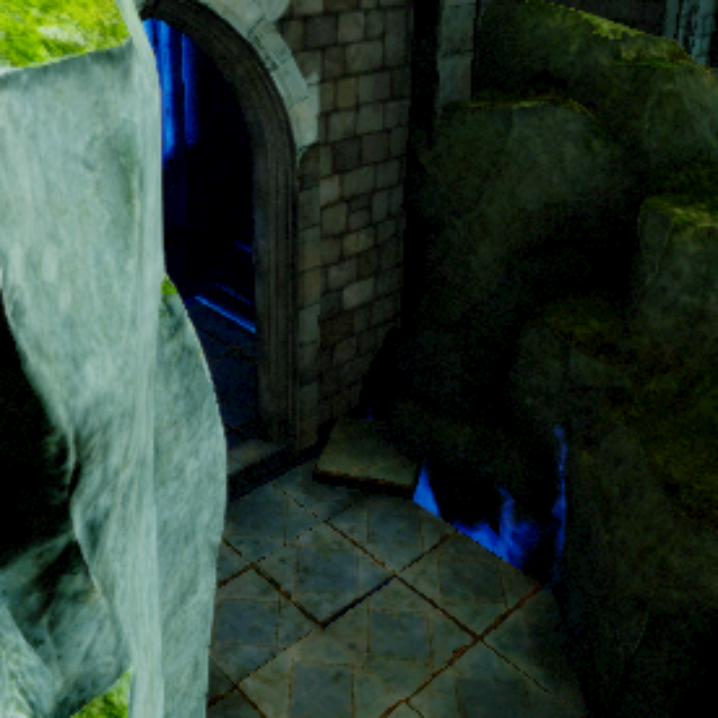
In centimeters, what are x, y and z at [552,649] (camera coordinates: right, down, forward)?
(148, 225, 784)

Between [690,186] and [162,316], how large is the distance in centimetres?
599

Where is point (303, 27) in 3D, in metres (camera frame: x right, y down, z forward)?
(-0.52, -3.15, 7.51)

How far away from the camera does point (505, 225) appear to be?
8.79 meters

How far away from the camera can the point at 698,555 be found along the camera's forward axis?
6.62 metres

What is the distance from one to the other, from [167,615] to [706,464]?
4.37 meters

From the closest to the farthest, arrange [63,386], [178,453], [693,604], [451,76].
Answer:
[63,386] < [178,453] < [693,604] < [451,76]

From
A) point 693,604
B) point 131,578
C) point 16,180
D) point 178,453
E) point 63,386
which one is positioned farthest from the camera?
point 693,604

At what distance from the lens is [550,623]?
8075 mm

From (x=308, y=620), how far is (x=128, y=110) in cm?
638

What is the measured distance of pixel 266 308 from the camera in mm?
8795

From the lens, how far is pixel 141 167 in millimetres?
2147

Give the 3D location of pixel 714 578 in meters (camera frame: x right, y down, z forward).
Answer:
(2.31, 1.38, 6.58)

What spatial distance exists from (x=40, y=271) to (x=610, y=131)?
26.1 feet

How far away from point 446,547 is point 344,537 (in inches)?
37.6

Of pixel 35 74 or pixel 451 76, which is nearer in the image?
pixel 35 74

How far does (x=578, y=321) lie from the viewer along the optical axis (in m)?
8.40

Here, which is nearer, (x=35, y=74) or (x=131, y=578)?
(x=35, y=74)

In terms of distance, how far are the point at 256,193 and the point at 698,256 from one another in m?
3.94

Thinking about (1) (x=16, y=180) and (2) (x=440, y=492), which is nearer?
(1) (x=16, y=180)

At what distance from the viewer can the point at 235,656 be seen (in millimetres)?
7405

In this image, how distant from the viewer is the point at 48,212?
1.82m

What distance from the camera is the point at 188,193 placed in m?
12.1
